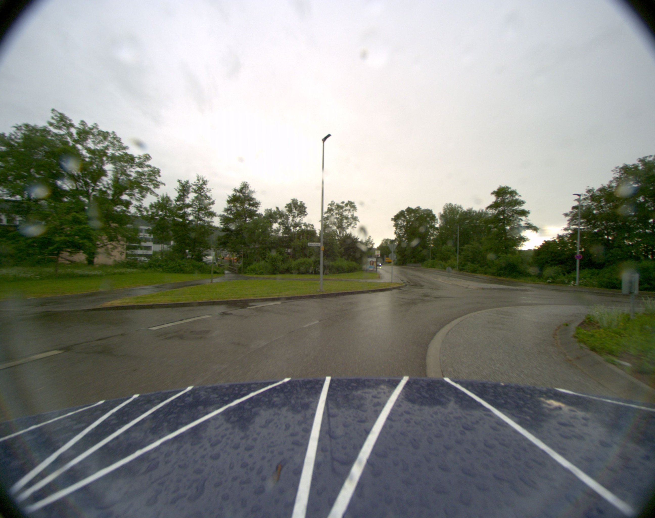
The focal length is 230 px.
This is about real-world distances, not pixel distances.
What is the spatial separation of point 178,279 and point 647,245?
38.4 meters

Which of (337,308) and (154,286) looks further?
(154,286)

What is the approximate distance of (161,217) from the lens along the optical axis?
110 ft

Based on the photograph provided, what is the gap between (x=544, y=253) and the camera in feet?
90.6

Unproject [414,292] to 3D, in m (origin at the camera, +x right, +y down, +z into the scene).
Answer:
(5.65, 2.05, 15.14)

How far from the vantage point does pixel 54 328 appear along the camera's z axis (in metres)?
6.12

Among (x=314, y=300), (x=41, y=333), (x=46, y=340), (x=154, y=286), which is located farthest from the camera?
(x=154, y=286)

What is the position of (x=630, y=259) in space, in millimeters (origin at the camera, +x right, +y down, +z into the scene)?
(25839, -205, 19668)

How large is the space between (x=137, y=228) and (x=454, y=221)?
69.0m

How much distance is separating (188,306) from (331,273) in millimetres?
24672

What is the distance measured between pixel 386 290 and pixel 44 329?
1446cm

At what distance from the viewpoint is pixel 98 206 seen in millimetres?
23735

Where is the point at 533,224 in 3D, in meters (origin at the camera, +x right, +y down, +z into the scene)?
(26.16, -4.67, 29.35)

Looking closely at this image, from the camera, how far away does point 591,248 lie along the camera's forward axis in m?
25.9

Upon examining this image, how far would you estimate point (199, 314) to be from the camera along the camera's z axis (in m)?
7.85

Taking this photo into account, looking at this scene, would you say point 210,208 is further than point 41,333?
Yes

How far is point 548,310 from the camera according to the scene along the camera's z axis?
9.37 meters

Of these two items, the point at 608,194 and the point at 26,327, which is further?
the point at 608,194

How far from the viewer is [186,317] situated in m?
7.35

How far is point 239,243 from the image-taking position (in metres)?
38.8

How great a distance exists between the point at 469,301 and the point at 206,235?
3783 centimetres

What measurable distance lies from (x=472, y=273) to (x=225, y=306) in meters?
37.3

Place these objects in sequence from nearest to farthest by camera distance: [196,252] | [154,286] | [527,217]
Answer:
1. [154,286]
2. [527,217]
3. [196,252]
